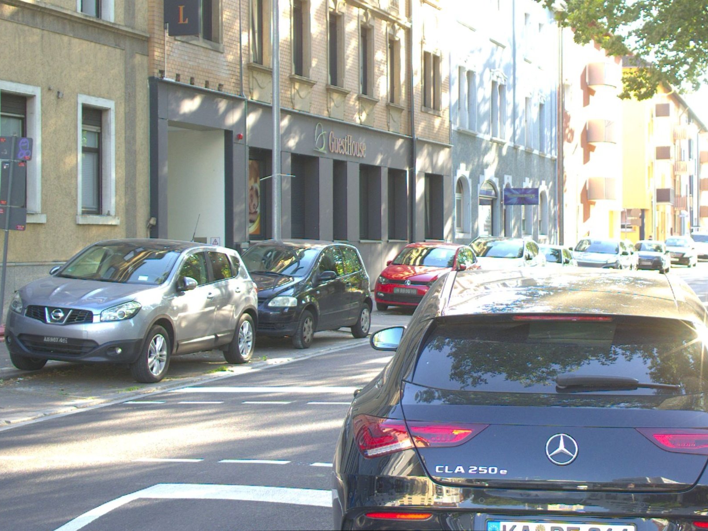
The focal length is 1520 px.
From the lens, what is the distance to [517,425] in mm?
5260

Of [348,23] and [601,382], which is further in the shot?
[348,23]

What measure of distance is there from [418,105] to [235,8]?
1338cm

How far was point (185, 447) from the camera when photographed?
39.1 feet

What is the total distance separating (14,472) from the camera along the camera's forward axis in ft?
35.8

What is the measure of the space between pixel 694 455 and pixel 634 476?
0.22m

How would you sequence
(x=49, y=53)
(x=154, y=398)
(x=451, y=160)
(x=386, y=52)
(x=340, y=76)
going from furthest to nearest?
(x=451, y=160) → (x=386, y=52) → (x=340, y=76) → (x=49, y=53) → (x=154, y=398)

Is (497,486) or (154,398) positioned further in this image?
(154,398)

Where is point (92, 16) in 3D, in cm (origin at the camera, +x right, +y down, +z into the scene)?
(-428, -405, 2481)

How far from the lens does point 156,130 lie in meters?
27.3

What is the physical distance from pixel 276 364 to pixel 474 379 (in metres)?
14.8

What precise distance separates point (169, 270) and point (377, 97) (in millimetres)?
19906

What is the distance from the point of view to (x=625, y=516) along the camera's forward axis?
16.4ft

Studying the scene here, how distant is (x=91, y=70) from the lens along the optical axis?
2498cm

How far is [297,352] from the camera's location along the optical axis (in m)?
21.4

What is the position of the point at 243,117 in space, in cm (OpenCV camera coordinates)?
(-222, -294, 3046)

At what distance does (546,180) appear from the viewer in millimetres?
60835

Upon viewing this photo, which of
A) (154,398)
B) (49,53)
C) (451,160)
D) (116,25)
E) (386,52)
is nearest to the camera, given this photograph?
(154,398)

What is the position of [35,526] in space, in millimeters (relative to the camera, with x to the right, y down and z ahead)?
(-1796, 1461, 8569)

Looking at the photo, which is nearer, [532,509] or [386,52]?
[532,509]

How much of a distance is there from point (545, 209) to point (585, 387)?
183 ft

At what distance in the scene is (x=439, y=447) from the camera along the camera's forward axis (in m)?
5.19

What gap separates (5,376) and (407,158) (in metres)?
25.5
